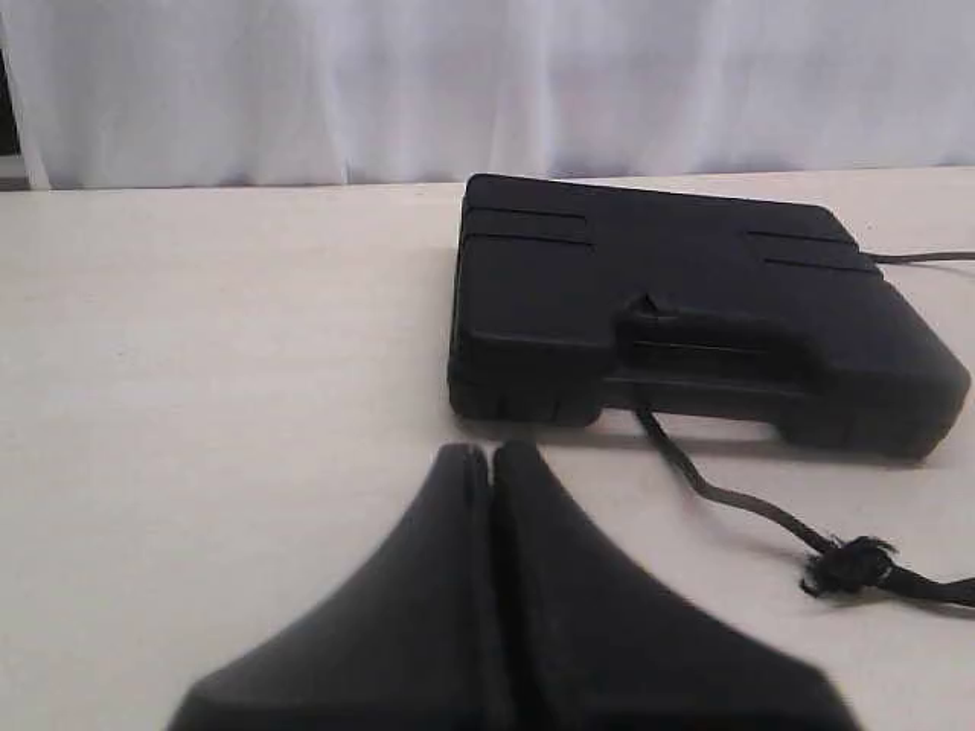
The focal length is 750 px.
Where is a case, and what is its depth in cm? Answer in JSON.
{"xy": [684, 305], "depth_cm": 39.8}
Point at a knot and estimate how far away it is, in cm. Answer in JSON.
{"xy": [853, 564], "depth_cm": 32.9}
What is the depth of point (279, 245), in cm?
56.0
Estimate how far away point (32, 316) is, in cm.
46.3
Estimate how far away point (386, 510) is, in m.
0.352
